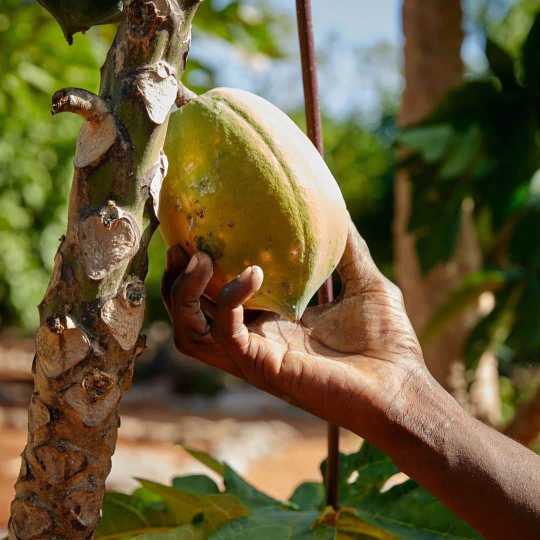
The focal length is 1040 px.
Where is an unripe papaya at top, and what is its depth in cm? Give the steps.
Location: (252, 198)
Opposite edges: (192, 101), (312, 295)
Size in the image = √((312 − 192)² + (295 − 101)²) = 228 px
Actual size ≈ 13.5 cm
Distance from the camera = focal length × actual size ÷ size in the image = 1040 × 13.5 ÷ 228 = 61.6 cm
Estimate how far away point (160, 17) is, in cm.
55.1
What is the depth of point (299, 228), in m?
0.613
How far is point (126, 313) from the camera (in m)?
0.558
